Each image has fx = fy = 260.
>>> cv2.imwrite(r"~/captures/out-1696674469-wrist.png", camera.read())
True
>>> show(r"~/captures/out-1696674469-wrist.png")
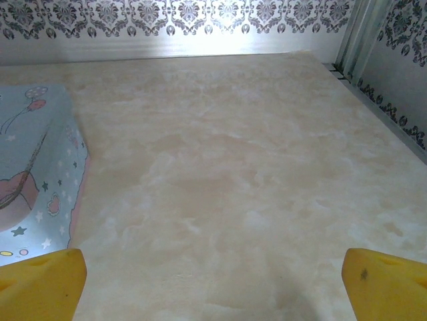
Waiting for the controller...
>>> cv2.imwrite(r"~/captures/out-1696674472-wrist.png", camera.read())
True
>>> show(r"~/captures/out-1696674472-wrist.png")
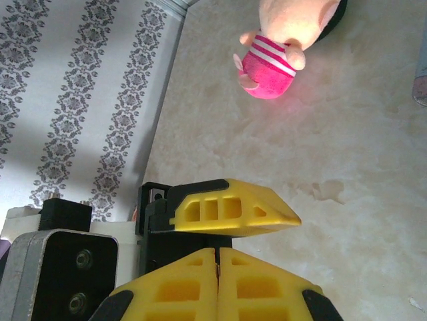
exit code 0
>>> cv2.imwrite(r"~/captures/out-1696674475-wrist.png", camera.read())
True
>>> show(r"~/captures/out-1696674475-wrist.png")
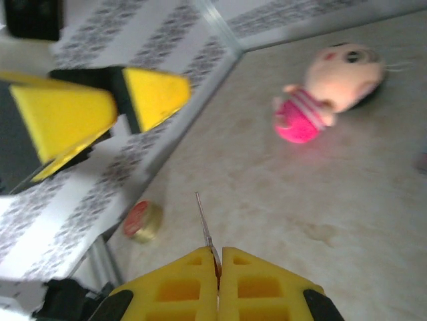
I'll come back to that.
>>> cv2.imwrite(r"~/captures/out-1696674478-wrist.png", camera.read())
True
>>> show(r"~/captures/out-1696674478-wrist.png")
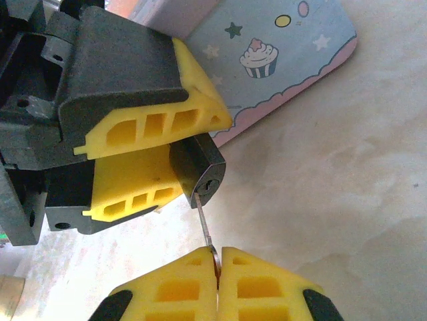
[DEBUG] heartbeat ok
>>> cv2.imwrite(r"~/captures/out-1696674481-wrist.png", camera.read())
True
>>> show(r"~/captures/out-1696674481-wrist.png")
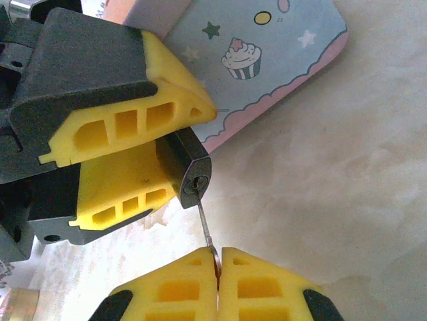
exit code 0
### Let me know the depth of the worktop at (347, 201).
92 millimetres

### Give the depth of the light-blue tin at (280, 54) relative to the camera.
116 millimetres

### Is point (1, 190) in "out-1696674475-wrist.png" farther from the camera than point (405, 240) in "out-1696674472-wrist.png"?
nope

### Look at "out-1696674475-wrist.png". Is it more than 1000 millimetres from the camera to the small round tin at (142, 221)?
nope

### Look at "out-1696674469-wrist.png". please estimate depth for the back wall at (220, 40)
429 millimetres

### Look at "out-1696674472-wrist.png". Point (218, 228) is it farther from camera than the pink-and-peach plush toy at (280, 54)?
nope

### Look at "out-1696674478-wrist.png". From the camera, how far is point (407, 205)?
80 millimetres

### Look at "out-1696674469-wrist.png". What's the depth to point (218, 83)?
371 millimetres

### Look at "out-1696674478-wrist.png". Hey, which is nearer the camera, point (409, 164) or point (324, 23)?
point (409, 164)

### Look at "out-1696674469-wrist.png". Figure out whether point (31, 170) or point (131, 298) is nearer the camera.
point (31, 170)

